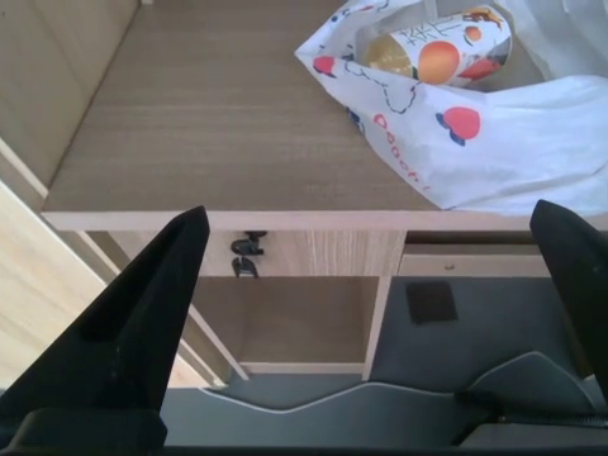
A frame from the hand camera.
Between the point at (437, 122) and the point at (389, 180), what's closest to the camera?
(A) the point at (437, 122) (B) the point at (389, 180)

A

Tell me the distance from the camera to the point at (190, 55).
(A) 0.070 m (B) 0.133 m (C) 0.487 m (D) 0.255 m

C

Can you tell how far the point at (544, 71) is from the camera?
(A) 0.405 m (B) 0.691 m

A

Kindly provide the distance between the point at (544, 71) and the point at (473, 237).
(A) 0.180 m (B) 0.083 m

A

